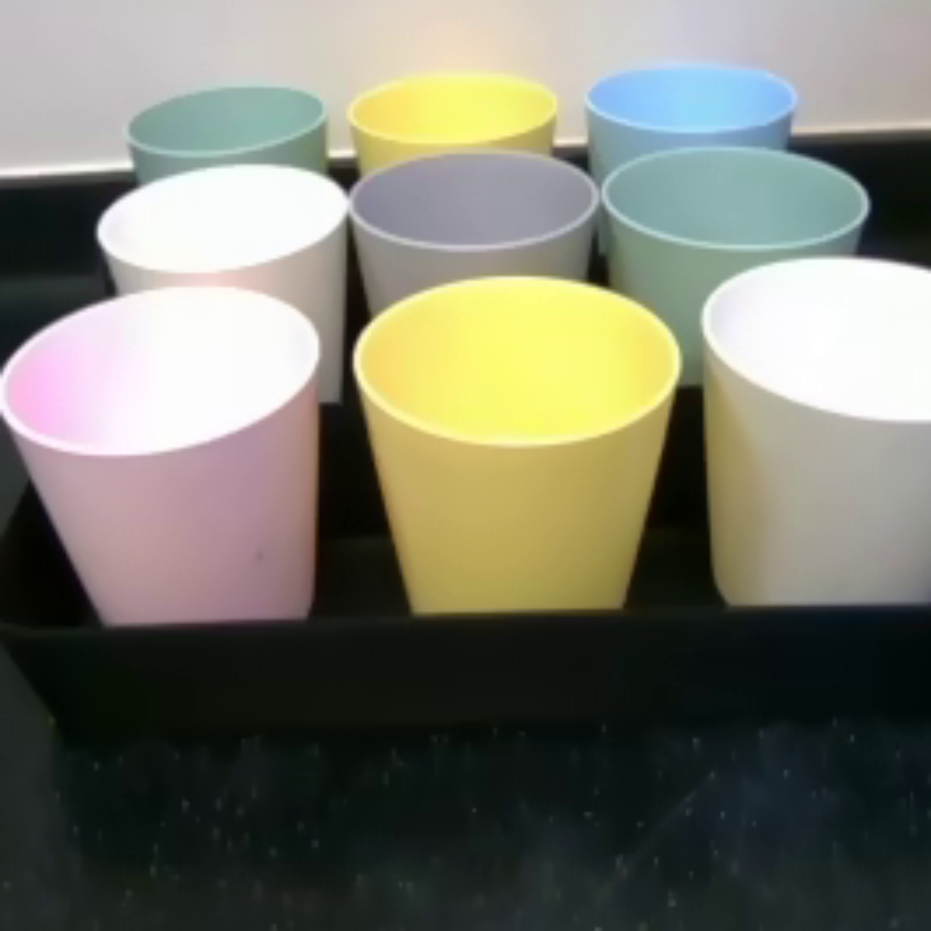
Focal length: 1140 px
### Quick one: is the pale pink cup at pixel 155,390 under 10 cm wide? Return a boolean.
true

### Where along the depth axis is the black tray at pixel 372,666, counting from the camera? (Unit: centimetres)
roughly 27 cm

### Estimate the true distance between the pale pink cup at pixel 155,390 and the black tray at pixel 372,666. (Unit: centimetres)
roughly 9 cm

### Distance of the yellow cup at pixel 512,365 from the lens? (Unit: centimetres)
roughly 30 cm

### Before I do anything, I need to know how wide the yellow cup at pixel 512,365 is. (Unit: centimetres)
roughly 7 cm

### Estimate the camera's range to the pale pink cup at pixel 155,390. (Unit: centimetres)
roughly 30 cm

